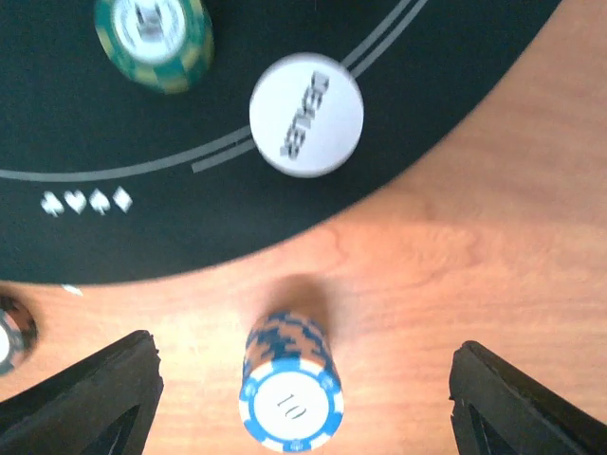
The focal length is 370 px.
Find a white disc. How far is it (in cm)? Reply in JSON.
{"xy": [306, 111], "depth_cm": 15.3}
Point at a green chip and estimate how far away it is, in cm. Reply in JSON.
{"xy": [156, 40], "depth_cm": 13.4}
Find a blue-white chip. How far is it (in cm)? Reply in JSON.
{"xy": [291, 398], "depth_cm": 13.9}
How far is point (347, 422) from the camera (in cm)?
18.6
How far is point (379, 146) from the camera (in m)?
0.159
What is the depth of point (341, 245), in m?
0.169
